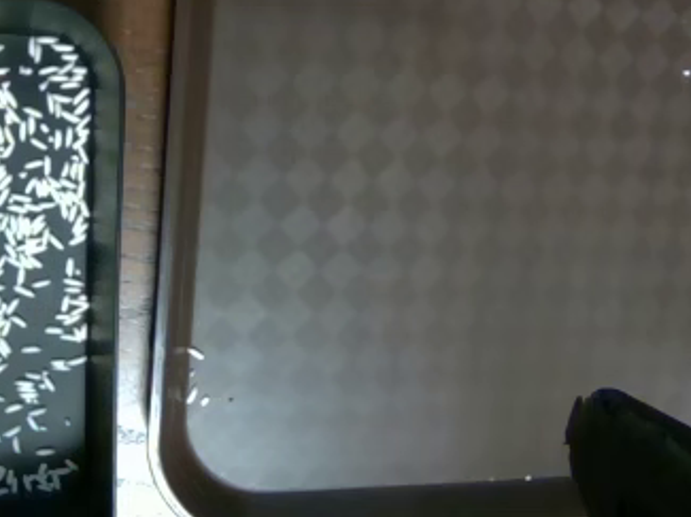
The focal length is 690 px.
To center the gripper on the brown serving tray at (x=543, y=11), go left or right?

right

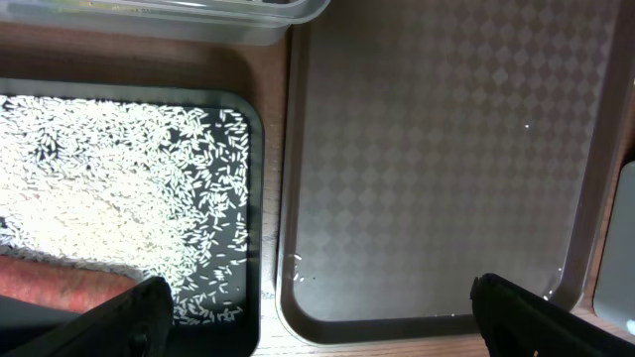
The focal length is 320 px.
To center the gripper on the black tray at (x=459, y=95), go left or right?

right

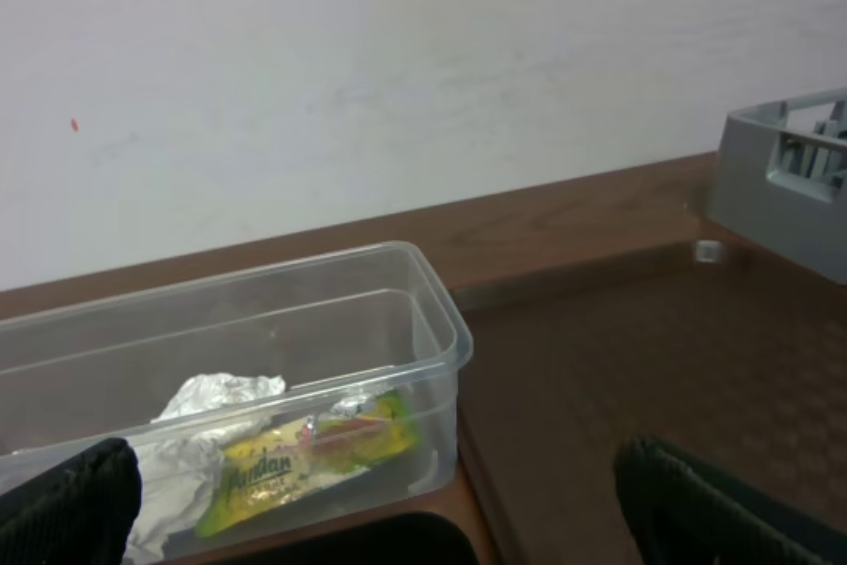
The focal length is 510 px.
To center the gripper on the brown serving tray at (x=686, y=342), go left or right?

right

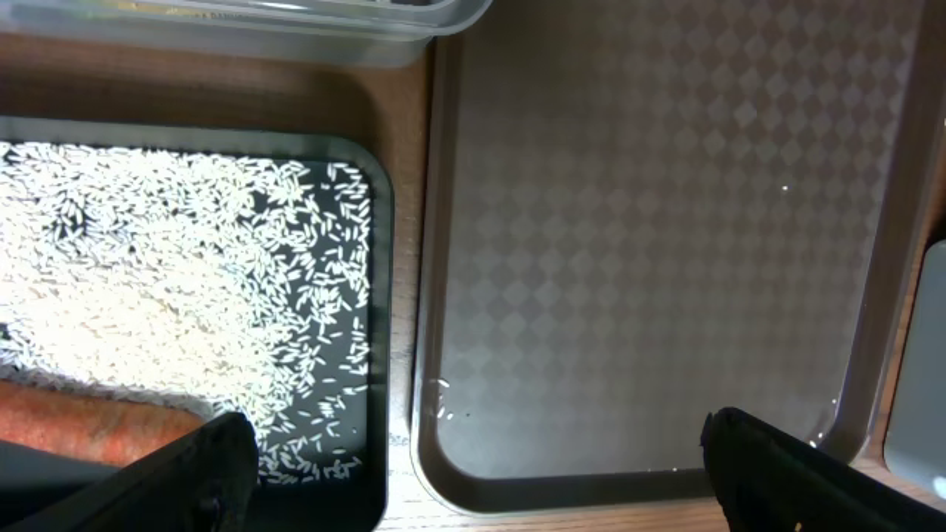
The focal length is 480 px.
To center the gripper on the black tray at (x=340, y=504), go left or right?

left

